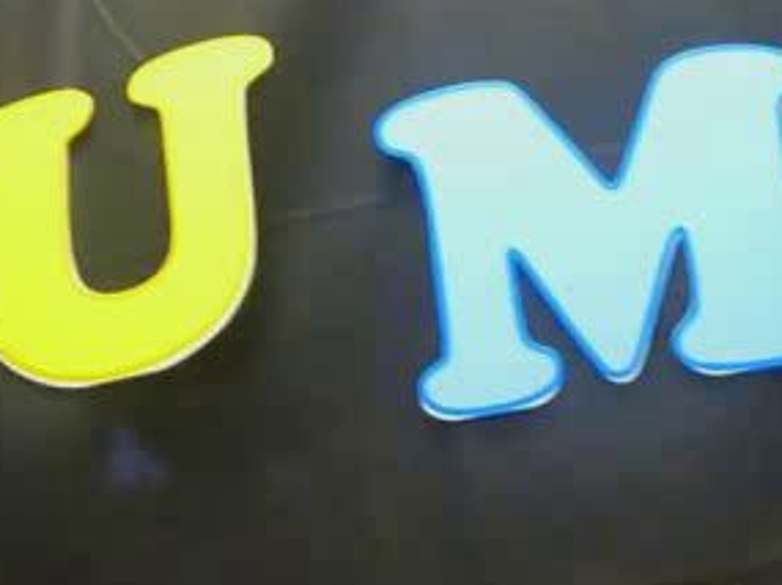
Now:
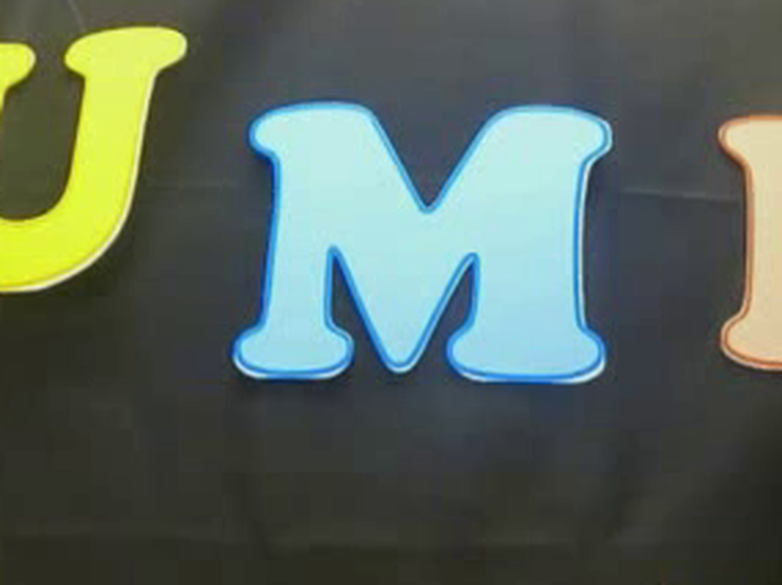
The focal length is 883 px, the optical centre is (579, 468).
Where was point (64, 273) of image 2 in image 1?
[196, 340]
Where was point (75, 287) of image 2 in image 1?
[212, 354]
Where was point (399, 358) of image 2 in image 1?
[619, 366]
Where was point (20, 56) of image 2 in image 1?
[74, 102]
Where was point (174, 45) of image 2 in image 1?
[256, 53]
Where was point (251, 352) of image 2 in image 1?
[439, 391]
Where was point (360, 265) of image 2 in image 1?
[548, 264]
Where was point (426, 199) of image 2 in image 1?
[607, 173]
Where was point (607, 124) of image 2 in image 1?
out of view
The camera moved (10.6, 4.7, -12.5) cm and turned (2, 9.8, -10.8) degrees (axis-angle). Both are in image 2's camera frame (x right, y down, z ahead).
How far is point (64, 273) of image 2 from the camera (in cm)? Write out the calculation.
Same point in image 1: (196, 340)
Lens distortion: too large to triangulate
Estimated depth ~ 76.3 cm
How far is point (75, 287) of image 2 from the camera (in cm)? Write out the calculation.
Same point in image 1: (212, 354)
Lens distortion: too large to triangulate
Estimated depth ~ 77.5 cm
